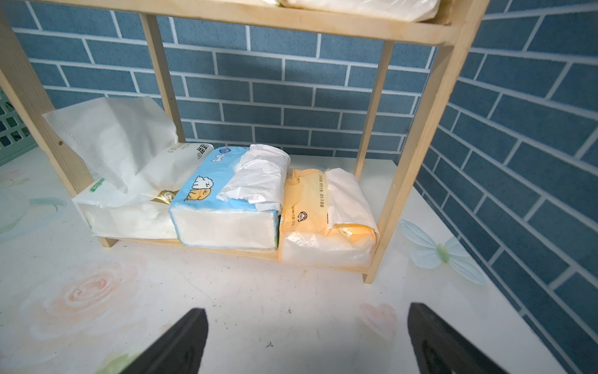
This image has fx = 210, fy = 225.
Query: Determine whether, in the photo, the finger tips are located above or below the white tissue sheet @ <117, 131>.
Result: below
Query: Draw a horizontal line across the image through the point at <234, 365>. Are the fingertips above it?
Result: yes
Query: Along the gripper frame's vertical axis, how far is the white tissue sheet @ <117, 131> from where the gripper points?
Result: 0.045 meters up
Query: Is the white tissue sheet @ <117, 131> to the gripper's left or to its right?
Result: left
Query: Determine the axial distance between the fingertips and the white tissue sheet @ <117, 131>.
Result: 0.155 meters
